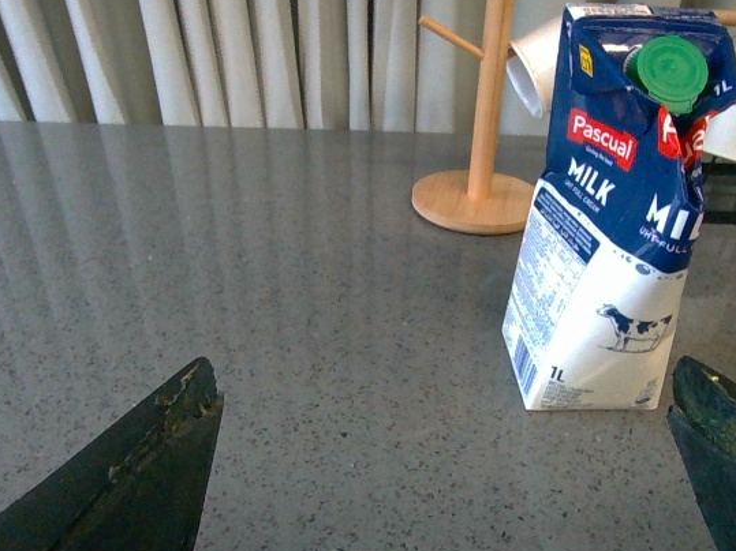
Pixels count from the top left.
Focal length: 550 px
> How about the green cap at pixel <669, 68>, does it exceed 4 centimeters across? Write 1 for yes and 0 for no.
0
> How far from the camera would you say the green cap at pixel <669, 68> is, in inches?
9 inches
